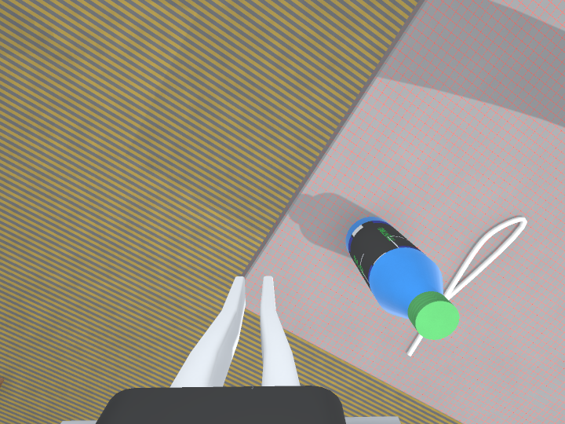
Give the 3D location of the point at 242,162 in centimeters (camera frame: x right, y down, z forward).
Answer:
(-13.9, -17.1, 110.8)

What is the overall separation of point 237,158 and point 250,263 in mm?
766

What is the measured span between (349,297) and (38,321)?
4.513ft

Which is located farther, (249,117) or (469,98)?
(249,117)

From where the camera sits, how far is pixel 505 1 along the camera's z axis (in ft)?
1.010

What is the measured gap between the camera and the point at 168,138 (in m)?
1.080

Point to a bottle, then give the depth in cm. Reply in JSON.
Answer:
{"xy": [401, 277], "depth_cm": 24.5}

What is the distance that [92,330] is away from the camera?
1.263 meters

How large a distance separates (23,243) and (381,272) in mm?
1358

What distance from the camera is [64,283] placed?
1.207m

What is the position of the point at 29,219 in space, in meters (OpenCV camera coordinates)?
(-0.894, 0.026, 1.138)

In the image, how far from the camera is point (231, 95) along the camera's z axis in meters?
1.050

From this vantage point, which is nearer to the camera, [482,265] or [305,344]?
[482,265]

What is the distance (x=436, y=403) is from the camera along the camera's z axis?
1.423 ft

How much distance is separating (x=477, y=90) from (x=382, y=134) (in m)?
0.104

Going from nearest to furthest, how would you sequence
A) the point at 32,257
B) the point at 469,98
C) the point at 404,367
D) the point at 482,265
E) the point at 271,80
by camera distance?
the point at 469,98 < the point at 482,265 < the point at 404,367 < the point at 271,80 < the point at 32,257

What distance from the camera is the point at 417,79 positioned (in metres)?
0.324

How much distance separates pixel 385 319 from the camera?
396mm
